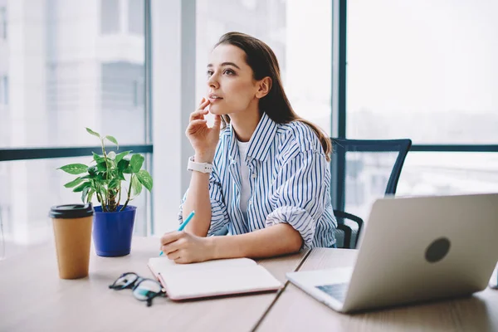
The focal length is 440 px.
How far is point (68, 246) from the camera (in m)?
0.952
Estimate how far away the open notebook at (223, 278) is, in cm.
92.9
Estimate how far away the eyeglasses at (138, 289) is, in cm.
89.4
